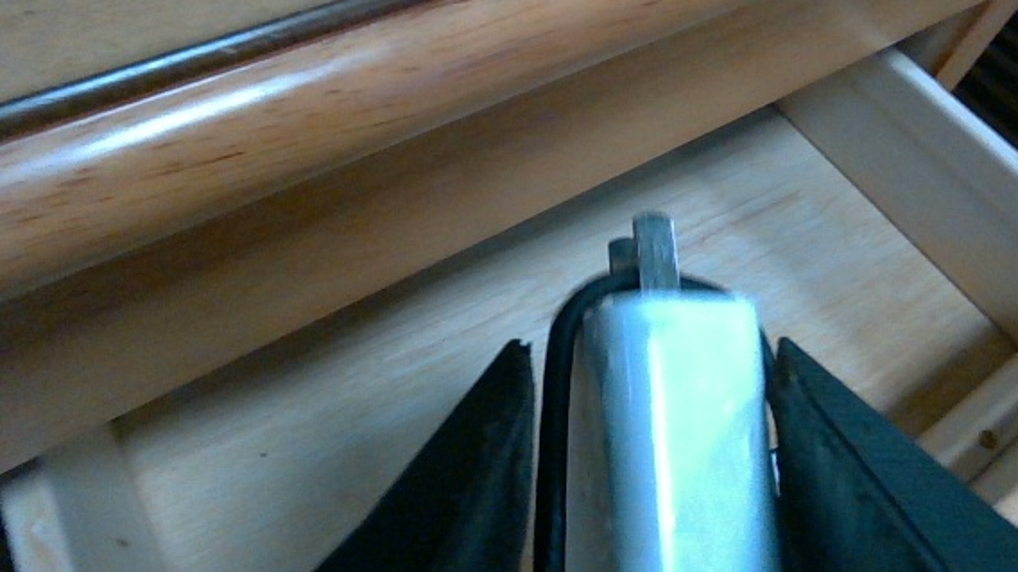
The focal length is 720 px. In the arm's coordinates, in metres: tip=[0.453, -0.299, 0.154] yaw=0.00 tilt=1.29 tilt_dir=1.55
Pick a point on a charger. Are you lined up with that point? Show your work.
Charger: at (672, 490)
Where the gripper would land if lowered straight down: (635, 380)
Gap right in the picture ≈ 0.001 m
Gap up in the picture ≈ -0.020 m
Picture right, in the arm's axes = (cos(yaw), sin(yaw)) = (cos(0.00), sin(0.00)) = (1.000, 0.000)
Picture up, in the arm's axes = (-sin(yaw), cos(yaw)) = (0.000, 1.000)
Move = gap right × picture right + gap up × picture up = 0.001 × (1.000, 0.000) + (-0.020) × (0.000, 1.000) = (0.001, -0.020) m
New position = tip + move = (0.453, -0.299) + (0.001, -0.020) = (0.454, -0.319) m
Length of the move = √(0.001² + (-0.020)²) = 0.02002 m
Lined up (within 0.02 m)? 0.02002 ≥ 0.02, so no
